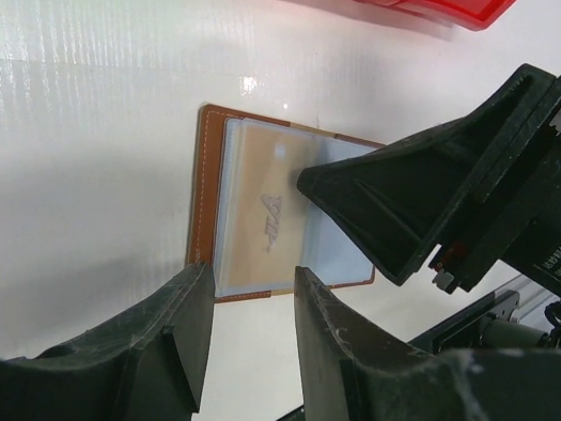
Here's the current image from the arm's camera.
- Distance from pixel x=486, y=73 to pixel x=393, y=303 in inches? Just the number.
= 9.4
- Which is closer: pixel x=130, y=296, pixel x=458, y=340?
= pixel x=130, y=296
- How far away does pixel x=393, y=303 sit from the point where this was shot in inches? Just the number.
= 13.8
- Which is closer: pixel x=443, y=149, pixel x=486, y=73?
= pixel x=443, y=149
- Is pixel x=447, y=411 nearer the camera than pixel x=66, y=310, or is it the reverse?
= pixel x=447, y=411
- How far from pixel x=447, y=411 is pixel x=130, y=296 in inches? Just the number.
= 7.4
